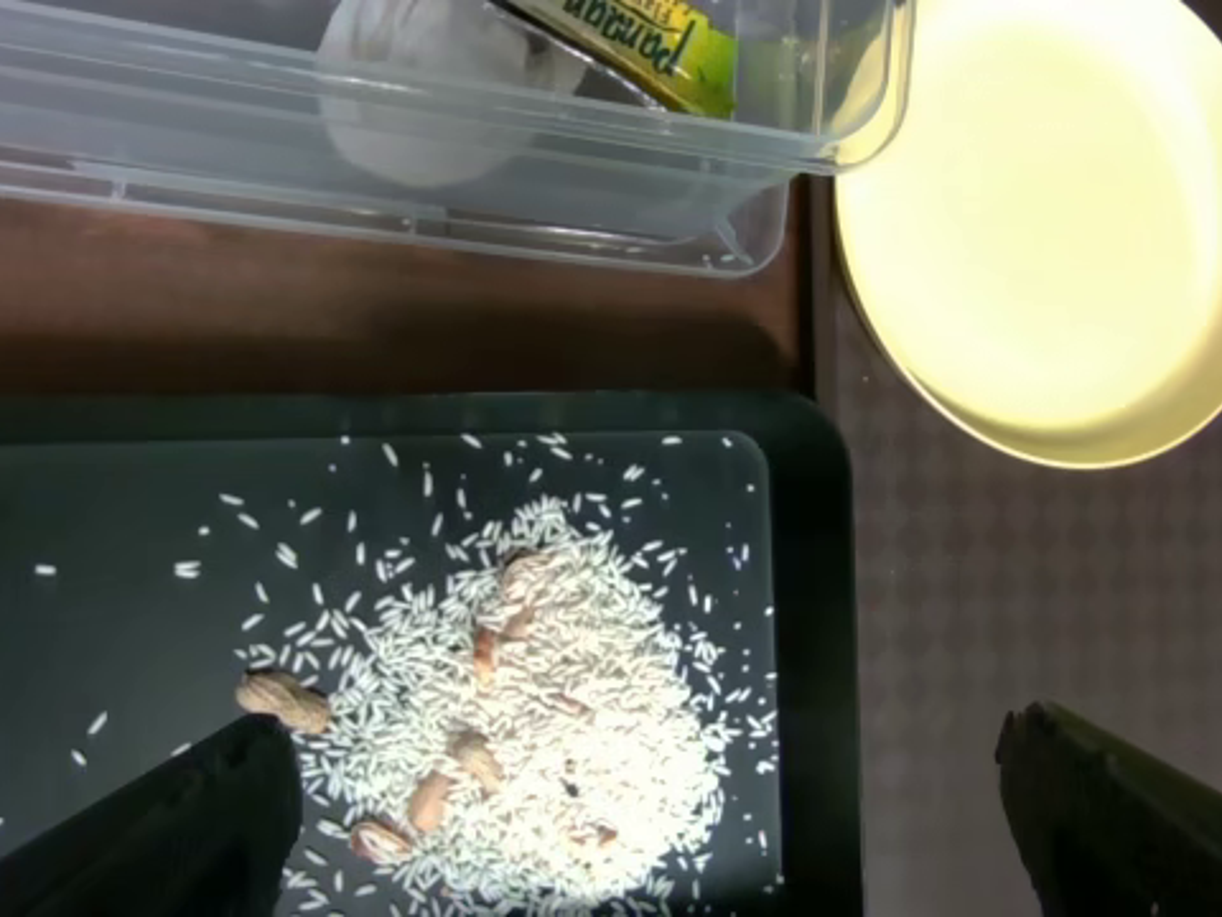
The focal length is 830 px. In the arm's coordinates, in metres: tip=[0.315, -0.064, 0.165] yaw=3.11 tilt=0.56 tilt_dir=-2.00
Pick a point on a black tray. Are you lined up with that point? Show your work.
Black tray: pixel (803, 640)
Where the gripper would land: (508, 598)
Gap right in the image ~ 0.097 m
Gap up in the image ~ -0.015 m
Image right, in the arm's axes = (cos(yaw), sin(yaw)) = (cos(3.11), sin(3.11)) = (-1.000, 0.032)
Image up, in the arm's axes = (-sin(yaw), cos(yaw)) = (-0.032, -1.000)
Move = gap right * image right + gap up * image up = 0.097 * (-1.000, 0.032) + (-0.015) * (-0.032, -1.000) = (-0.097, 0.018) m
Target = tip + move = (0.315, -0.064) + (-0.097, 0.018) = (0.218, -0.046) m
Length of the move = sqrt((-0.097)**2 + 0.018**2) = 0.099 m
Lined up (within 0.02 m)? 0.099 >= 0.02, so no
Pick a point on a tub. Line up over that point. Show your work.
Tub: pixel (207, 154)
Where the gripper would land: (508, 598)
Gap right in the image ~ -0.085 m
Gap up in the image ~ 0.121 m
Image right, in the arm's axes = (cos(yaw), sin(yaw)) = (cos(3.11), sin(3.11)) = (-1.000, 0.032)
Image up, in the arm's axes = (-sin(yaw), cos(yaw)) = (-0.032, -1.000)
Move = gap right * image right + gap up * image up = -0.085 * (-1.000, 0.032) + 0.121 * (-0.032, -1.000) = (0.081, -0.124) m
Target = tip + move = (0.315, -0.064) + (0.081, -0.124) = (0.396, -0.188) m
Length of the move = sqrt(0.081**2 + (-0.124)**2) = 0.148 m
Lined up before the move (within 0.02 m)? 0.148 >= 0.02, so no
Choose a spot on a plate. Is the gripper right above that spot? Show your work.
Plate: pixel (1070, 233)
Where the gripper would land: (508, 598)
Gap right in the image ~ 0.208 m
Gap up in the image ~ 0.135 m
Image right, in the arm's axes = (cos(yaw), sin(yaw)) = (cos(3.11), sin(3.11)) = (-1.000, 0.032)
Image up, in the arm's axes = (-sin(yaw), cos(yaw)) = (-0.032, -1.000)
Move = gap right * image right + gap up * image up = 0.208 * (-1.000, 0.032) + 0.135 * (-0.032, -1.000) = (-0.212, -0.128) m
Target = tip + move = (0.315, -0.064) + (-0.212, -0.128) = (0.103, -0.192) m
Length of the move = sqrt((-0.212)**2 + (-0.128)**2) = 0.248 m
Lined up (within 0.02 m)? 0.248 >= 0.02, so no
